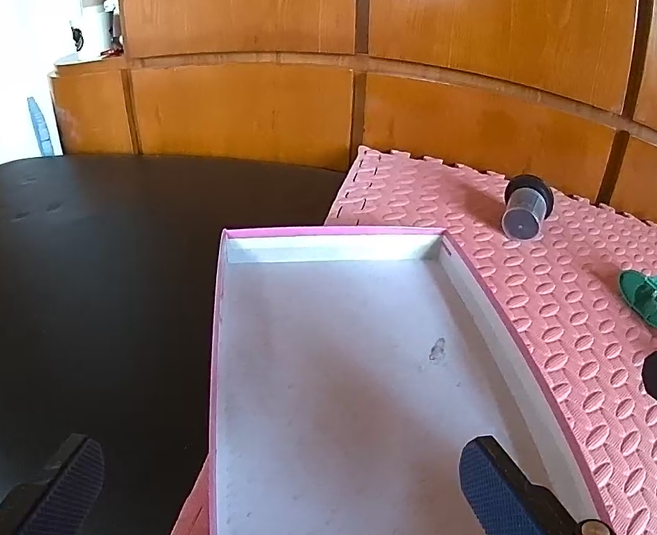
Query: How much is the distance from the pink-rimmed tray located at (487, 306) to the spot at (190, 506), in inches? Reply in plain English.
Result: The 3D distance between the pink-rimmed tray located at (487, 306) and the spot at (190, 506) comes to 9.2in.
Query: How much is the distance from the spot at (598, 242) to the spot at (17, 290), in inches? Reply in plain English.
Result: The 3D distance between the spot at (598, 242) and the spot at (17, 290) comes to 26.2in.
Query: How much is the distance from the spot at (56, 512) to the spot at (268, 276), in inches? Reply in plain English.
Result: The 3D distance between the spot at (56, 512) and the spot at (268, 276) comes to 10.4in.
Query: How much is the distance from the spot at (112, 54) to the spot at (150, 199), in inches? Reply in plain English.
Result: The 3D distance between the spot at (112, 54) and the spot at (150, 199) comes to 14.5in.
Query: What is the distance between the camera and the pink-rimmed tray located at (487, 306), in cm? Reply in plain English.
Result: In this image, the depth of the pink-rimmed tray located at (487, 306) is roughly 29.4cm.
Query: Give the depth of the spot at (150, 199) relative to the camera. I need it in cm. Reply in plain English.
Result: Along the camera's viewing axis, the spot at (150, 199) is 52.6cm out.
